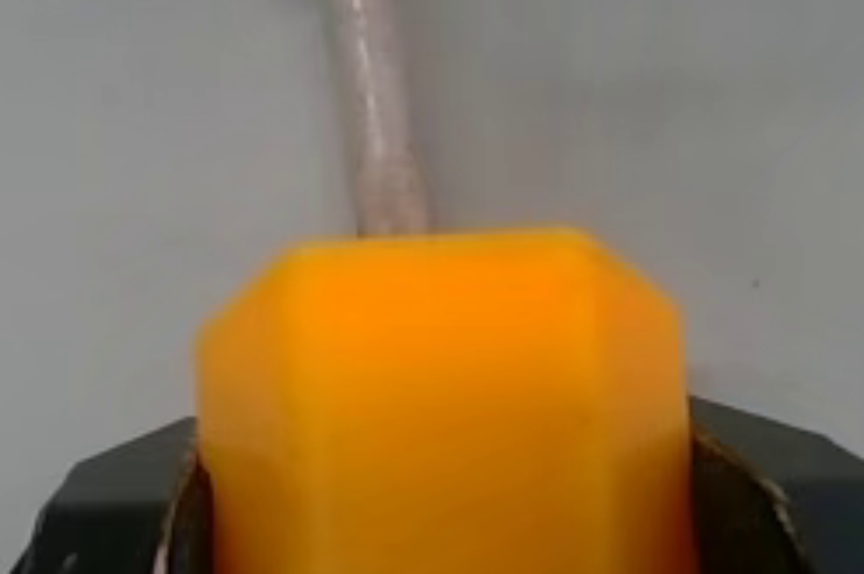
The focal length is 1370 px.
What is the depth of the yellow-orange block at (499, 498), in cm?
8.4
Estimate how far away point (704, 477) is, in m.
0.081
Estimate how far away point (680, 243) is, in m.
0.104
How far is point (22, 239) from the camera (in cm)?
10.7
